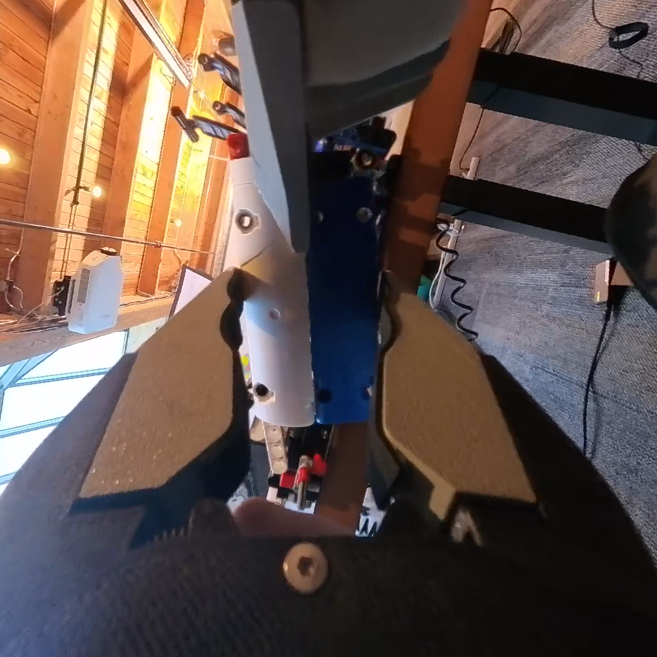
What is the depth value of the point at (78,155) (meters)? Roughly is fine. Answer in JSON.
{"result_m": 3.73}
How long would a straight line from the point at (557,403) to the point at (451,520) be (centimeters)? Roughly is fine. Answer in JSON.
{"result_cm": 116}
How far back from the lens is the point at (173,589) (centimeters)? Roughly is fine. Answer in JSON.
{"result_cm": 5}
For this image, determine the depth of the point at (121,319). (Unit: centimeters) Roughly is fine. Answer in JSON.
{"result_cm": 441}
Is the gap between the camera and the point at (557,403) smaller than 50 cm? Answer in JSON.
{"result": false}
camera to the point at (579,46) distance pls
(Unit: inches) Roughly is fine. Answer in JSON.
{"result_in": 48}
